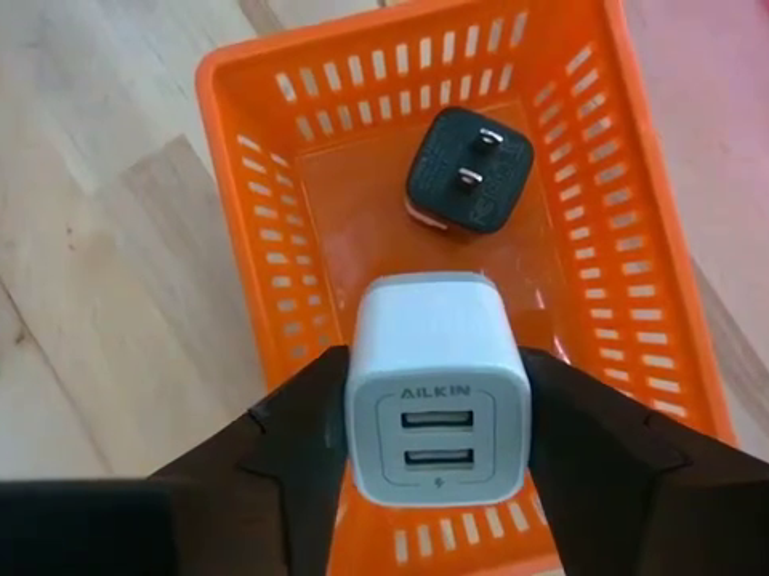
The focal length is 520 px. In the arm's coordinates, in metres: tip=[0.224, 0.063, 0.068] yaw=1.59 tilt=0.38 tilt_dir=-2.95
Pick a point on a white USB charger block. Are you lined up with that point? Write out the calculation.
White USB charger block: pixel (436, 386)
Going straight down, the gripper lands at: (443, 372)
Error right in the image ≈ -0.002 m
Error up in the image ≈ 0.001 m
Image right, in the arm's axes = (cos(yaw), sin(yaw)) = (cos(1.59), sin(1.59)) = (-0.019, 1.000)
Image up, in the arm's axes = (-sin(yaw), cos(yaw)) = (-1.000, -0.019)
Move = error right × image right + error up × image up = -0.002 × (-0.019, 1.000) + 0.001 × (-1.000, -0.019) = (-0.001, -0.002) m
Goal = tip + move = (0.224, 0.063) + (-0.001, -0.002) = (0.223, 0.061) m
Distance to move = √((-0.001)² + (-0.002)²) = 0.002 m
Lined up (within 0.02 m)? 0.002 < 0.02, so yes
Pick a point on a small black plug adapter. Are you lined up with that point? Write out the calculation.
Small black plug adapter: pixel (476, 154)
Going straight down, the gripper lands at: (443, 372)
Error right in the image ≈ 0.011 m
Error up in the image ≈ 0.057 m
Image right, in the arm's axes = (cos(yaw), sin(yaw)) = (cos(1.59), sin(1.59)) = (-0.019, 1.000)
Image up, in the arm's axes = (-sin(yaw), cos(yaw)) = (-1.000, -0.019)
Move = error right × image right + error up × image up = 0.011 × (-0.019, 1.000) + 0.057 × (-1.000, -0.019) = (-0.057, 0.010) m
Goal = tip + move = (0.224, 0.063) + (-0.057, 0.010) = (0.167, 0.073) m
Distance to move = √((-0.057)² + 0.010²) = 0.058 m
Lined up (within 0.02 m)? 0.058 ≥ 0.02, so no
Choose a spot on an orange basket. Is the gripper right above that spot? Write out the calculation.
Orange basket: pixel (326, 95)
Going straight down, the gripper lands at: (443, 372)
Error right in the image ≈ -0.034 m
Error up in the image ≈ 0.076 m
Image right, in the arm's axes = (cos(yaw), sin(yaw)) = (cos(1.59), sin(1.59)) = (-0.019, 1.000)
Image up, in the arm's axes = (-sin(yaw), cos(yaw)) = (-1.000, -0.019)
Move = error right × image right + error up × image up = -0.034 × (-0.019, 1.000) + 0.076 × (-1.000, -0.019) = (-0.075, -0.035) m
Goal = tip + move = (0.224, 0.063) + (-0.075, -0.035) = (0.149, 0.028) m
Distance to move = √((-0.075)² + (-0.035)²) = 0.083 m
Lined up (within 0.02 m)? 0.083 ≥ 0.02, so no
